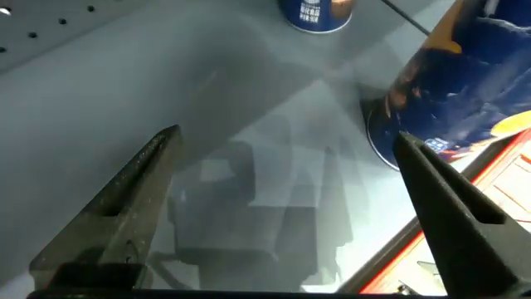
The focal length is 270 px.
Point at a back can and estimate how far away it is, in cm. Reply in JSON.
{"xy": [314, 12], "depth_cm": 22.4}
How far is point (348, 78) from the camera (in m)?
0.228
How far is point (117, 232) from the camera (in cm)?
7.3
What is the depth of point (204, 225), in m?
0.179
